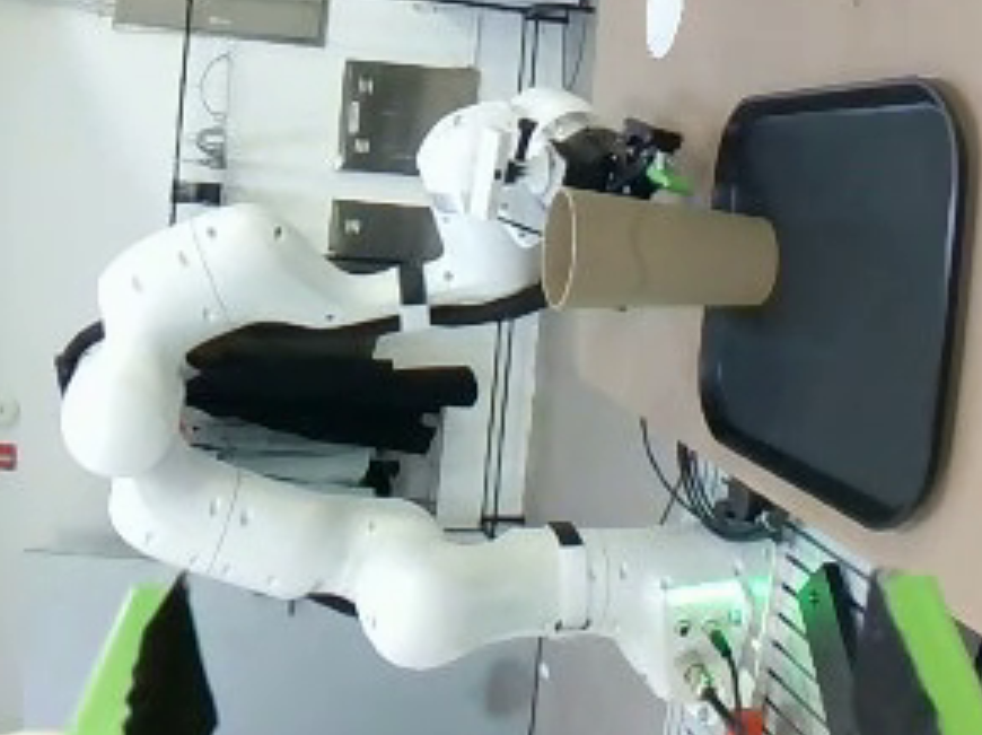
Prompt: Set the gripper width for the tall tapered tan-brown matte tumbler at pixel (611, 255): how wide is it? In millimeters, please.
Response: 72

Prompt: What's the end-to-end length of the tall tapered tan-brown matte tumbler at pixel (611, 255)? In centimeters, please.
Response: 16.9

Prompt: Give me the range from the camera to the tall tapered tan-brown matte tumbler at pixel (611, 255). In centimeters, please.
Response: 81.8

